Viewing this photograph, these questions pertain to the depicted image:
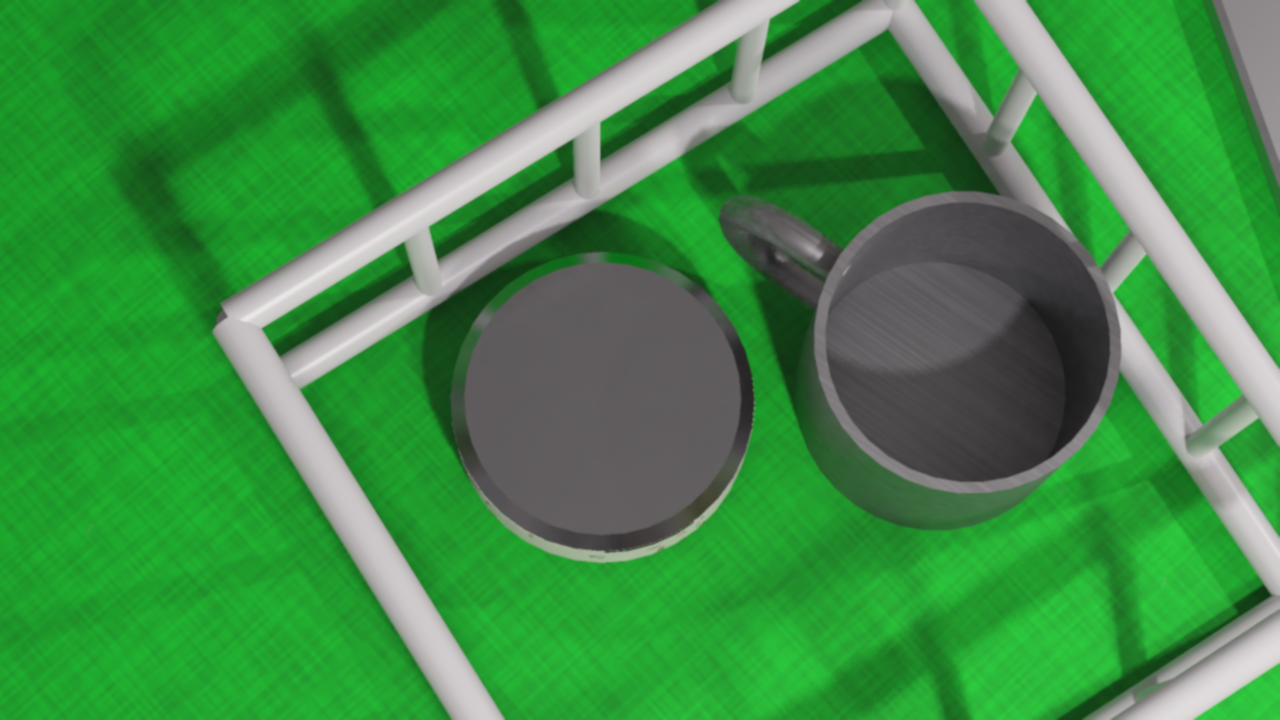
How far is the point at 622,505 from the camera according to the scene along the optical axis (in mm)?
766

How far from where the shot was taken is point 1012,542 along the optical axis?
80.1 centimetres

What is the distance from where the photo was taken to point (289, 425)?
0.701m

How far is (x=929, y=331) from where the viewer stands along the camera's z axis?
809 mm

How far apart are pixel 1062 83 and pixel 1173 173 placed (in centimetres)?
11.4

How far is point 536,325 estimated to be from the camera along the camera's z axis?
775 mm

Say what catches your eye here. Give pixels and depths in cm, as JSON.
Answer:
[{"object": "mug", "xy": [940, 350], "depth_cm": 80.8}]

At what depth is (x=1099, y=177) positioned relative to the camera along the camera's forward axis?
72.0 cm

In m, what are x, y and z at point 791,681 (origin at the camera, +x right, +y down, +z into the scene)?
(0.043, 0.092, 0.793)

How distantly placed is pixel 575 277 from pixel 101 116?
0.156 m

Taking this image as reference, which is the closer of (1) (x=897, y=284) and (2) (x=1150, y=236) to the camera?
(2) (x=1150, y=236)

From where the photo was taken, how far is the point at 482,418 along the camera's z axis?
77.0cm

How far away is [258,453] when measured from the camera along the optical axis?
0.803 meters

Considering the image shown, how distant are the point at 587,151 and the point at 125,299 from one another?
15.2 cm

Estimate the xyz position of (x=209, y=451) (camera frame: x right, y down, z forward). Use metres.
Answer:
(-0.125, 0.026, 0.803)

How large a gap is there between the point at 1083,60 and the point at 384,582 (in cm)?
27.9

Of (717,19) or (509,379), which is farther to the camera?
(509,379)
